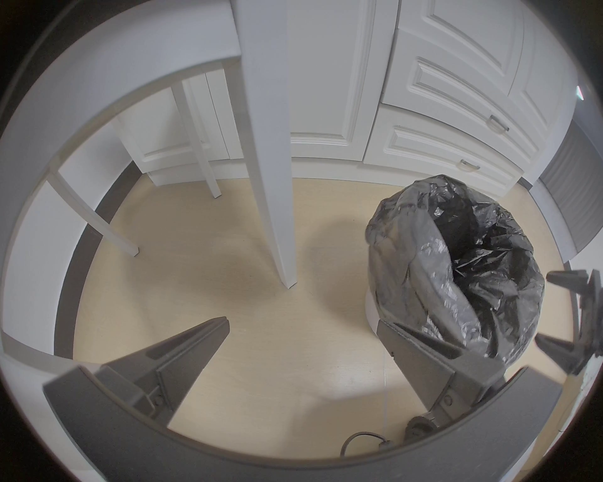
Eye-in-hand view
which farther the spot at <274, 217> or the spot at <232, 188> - The spot at <232, 188>.
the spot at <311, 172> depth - 50 cm.
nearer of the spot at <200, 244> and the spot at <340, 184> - The spot at <200, 244>.
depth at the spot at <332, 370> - 26 cm.
